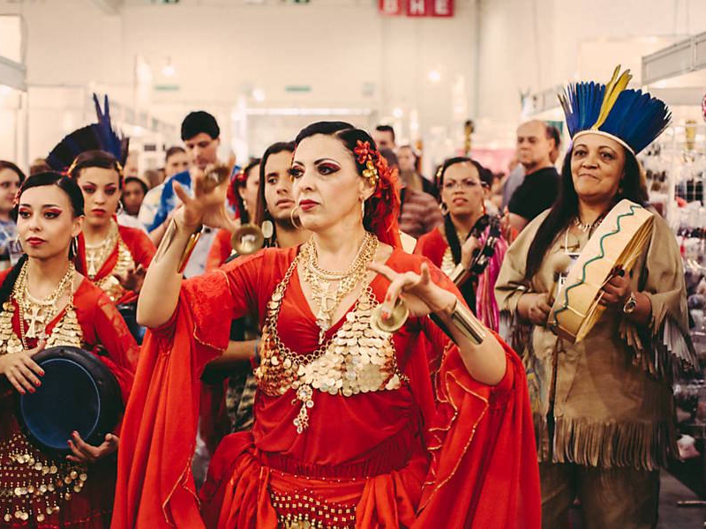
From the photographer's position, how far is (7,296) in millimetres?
2562

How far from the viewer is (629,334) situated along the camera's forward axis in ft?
8.56

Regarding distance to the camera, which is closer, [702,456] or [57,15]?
[702,456]

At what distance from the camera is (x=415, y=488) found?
189 cm

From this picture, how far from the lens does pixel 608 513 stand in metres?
2.62

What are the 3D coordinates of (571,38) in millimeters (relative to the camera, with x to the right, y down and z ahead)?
(3240, -3358, 11421)

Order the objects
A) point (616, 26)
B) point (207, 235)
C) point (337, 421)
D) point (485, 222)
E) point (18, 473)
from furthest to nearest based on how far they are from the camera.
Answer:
1. point (616, 26)
2. point (207, 235)
3. point (485, 222)
4. point (18, 473)
5. point (337, 421)

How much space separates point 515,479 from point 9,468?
163 centimetres

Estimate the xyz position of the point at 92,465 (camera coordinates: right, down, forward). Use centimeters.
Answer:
(-85, 65, 249)

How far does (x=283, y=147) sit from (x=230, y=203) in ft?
3.18

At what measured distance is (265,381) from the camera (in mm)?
1958

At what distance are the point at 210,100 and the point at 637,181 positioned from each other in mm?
17243

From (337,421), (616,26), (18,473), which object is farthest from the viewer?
(616,26)

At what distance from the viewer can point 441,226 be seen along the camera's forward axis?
390 cm

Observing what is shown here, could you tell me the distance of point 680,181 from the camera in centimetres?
437

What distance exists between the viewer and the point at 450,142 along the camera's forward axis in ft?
39.4

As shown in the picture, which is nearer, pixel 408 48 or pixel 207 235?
pixel 207 235

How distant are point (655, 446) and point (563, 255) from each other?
2.35 feet

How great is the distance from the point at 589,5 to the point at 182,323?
35.2 ft

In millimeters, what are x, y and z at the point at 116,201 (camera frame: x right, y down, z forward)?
(-1134, -302, 3664)

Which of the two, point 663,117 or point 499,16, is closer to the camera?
point 663,117

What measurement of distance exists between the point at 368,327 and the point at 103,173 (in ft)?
7.04

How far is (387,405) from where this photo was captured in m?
1.90
